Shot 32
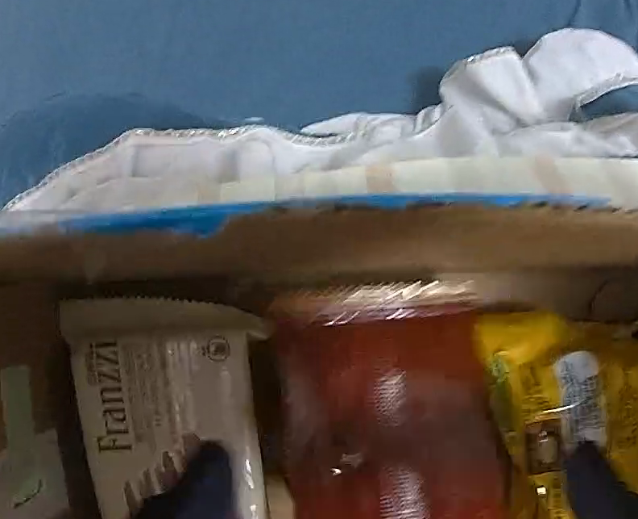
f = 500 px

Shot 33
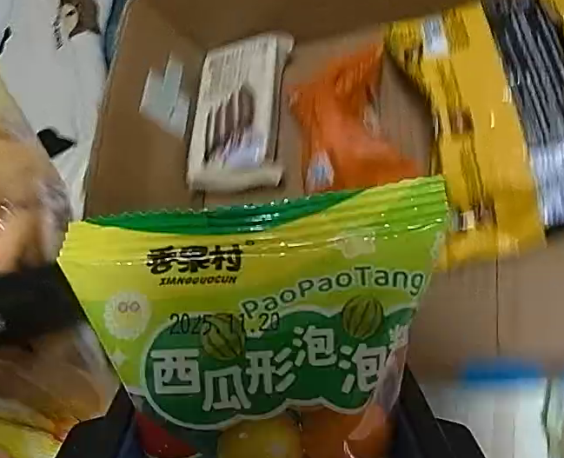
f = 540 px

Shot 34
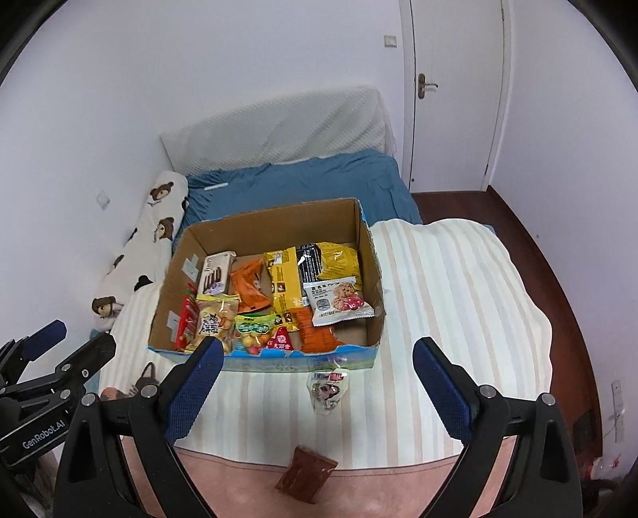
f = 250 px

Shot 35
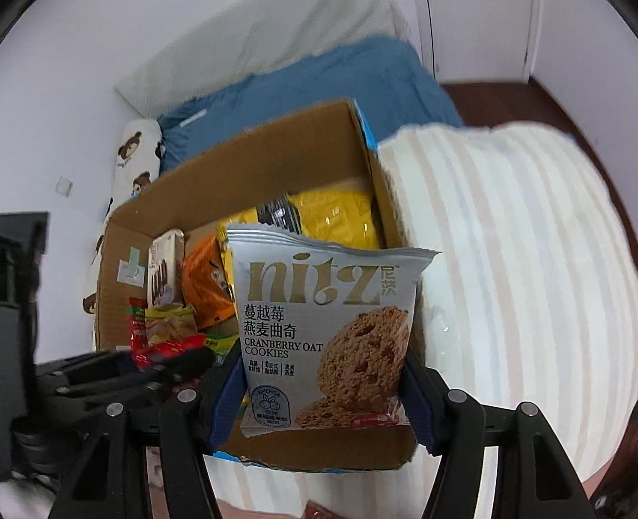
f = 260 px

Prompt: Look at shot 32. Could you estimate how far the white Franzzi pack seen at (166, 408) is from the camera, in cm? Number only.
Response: 14.5

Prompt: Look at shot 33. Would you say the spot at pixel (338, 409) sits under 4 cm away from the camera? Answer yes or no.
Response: No.

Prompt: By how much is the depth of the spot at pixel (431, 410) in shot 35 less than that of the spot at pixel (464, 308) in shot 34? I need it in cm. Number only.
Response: 32.6

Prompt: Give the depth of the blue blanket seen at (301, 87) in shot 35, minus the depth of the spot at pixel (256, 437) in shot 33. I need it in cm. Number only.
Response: 98.9

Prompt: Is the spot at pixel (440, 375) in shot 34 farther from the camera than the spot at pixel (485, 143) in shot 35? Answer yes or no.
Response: No.

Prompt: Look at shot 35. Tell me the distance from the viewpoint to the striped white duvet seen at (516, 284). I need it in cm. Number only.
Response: 21.5

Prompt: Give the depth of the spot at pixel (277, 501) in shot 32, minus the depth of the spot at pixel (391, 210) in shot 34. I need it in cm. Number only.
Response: -103.0

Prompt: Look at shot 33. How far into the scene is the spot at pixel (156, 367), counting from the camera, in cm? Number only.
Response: 8.7

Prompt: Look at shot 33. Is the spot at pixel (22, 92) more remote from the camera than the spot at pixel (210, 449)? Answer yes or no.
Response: Yes.

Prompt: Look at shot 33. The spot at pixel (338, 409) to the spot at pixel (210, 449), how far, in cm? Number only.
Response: 2.5

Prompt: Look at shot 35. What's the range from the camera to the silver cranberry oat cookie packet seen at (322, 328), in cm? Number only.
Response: 9.1

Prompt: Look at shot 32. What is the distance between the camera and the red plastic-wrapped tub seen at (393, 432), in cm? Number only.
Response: 15.0

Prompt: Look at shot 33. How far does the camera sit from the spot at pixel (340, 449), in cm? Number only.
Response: 9.4

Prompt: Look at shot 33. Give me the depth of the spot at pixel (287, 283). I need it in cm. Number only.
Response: 8.1

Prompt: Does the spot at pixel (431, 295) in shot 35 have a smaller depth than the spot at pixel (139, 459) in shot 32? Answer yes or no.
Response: No.

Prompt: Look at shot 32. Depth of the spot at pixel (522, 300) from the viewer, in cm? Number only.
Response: 17.5

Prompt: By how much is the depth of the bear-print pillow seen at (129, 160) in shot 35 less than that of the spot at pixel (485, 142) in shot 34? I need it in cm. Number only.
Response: 39.5

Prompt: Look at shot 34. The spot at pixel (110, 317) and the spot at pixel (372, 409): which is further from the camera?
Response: spot at pixel (110, 317)

